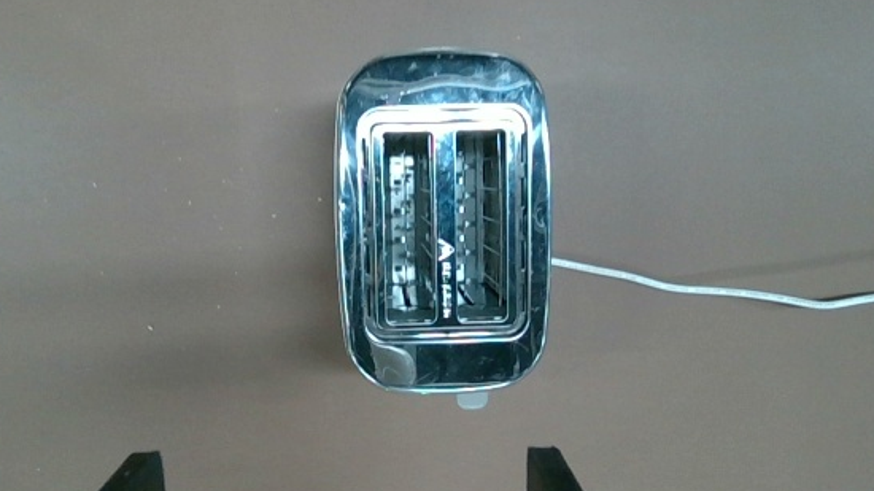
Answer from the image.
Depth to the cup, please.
Not in the image
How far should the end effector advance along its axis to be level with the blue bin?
Blue bin not visible
